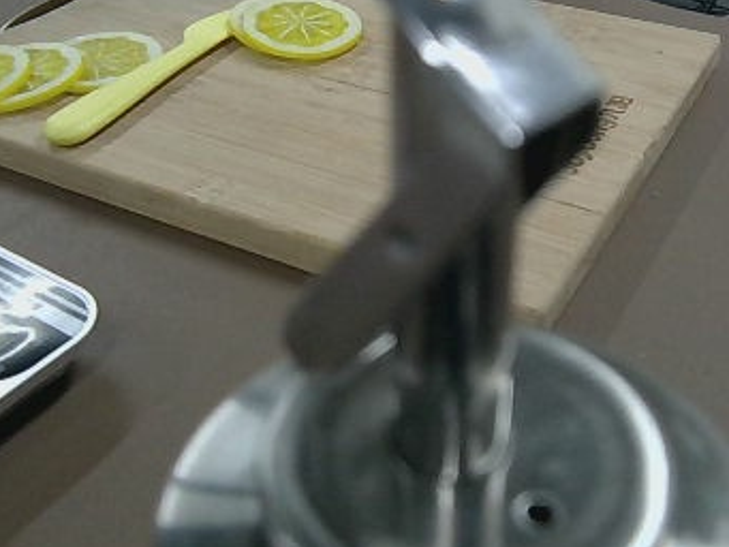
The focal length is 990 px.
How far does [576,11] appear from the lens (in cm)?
50.6

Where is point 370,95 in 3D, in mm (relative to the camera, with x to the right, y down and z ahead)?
(3, -81, 444)

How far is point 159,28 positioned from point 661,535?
0.440m

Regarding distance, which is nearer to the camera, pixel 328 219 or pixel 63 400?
pixel 63 400

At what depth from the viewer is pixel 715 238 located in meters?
0.379

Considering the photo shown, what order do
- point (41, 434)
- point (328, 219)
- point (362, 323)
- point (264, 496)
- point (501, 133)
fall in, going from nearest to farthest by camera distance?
point (501, 133) < point (362, 323) < point (264, 496) < point (41, 434) < point (328, 219)

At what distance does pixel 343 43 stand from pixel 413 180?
1.273 feet

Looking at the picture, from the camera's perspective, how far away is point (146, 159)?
409mm

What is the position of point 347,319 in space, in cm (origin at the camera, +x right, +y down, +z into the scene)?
(-0.2, 0.5, 11.0)

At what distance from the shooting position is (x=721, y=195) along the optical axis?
1.316 feet

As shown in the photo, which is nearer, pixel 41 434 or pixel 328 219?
pixel 41 434

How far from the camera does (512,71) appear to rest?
0.294 feet

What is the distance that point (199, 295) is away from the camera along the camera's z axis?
36.6cm

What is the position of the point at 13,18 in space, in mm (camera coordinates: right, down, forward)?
(-197, -145, 565)

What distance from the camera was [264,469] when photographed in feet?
0.434

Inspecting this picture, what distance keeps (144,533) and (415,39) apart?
225mm

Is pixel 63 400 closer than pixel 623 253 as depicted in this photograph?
Yes

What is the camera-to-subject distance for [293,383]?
14.0 centimetres

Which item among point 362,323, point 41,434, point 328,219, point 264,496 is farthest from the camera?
point 328,219

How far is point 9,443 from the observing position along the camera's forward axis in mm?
314

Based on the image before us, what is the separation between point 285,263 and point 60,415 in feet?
0.325

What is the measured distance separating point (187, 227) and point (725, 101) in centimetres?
26.1

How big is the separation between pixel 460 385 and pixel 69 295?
0.807 feet
